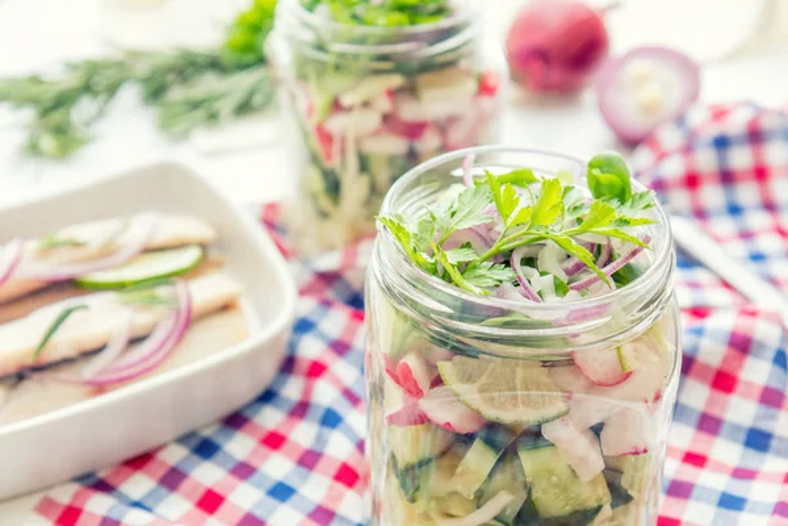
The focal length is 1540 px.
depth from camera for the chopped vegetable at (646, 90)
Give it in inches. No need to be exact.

29 inches

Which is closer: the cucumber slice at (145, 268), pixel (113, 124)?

The cucumber slice at (145, 268)

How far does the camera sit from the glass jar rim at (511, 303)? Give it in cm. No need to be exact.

42 centimetres

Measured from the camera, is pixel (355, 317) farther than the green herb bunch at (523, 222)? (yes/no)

Yes

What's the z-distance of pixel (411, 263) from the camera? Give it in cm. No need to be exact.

44 centimetres

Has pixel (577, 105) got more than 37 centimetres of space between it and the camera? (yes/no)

Yes

